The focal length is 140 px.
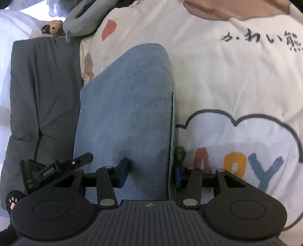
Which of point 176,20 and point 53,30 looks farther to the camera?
point 53,30

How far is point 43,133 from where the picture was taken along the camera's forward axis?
513 mm

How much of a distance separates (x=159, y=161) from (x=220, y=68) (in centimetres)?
11.6

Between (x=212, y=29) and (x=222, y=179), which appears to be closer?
(x=222, y=179)

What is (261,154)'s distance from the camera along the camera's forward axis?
8.9 centimetres

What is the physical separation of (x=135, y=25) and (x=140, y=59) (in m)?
0.24

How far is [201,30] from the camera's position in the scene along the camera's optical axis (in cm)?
14.8

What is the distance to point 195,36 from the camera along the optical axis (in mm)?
157

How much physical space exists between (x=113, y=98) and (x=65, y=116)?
0.49m

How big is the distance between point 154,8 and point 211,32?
0.20m

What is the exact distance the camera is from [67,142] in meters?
0.57

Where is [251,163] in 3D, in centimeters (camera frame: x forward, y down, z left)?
(9.5, 2.9, -8.4)

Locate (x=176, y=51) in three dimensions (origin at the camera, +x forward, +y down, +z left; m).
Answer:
(0.182, -0.115, -0.037)

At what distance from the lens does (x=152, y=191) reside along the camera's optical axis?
0.11m

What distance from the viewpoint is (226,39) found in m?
0.12

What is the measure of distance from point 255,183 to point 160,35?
0.839 ft

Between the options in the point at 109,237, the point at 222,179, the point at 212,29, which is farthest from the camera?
the point at 212,29

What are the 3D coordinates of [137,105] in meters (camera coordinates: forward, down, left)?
(0.138, -0.024, 0.013)

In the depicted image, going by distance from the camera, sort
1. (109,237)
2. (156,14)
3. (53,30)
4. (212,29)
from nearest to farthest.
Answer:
(109,237), (212,29), (156,14), (53,30)

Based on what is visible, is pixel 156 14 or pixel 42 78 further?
pixel 42 78

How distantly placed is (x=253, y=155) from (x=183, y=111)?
0.09 metres

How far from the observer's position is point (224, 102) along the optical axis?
125 millimetres

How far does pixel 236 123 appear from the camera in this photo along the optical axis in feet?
0.37
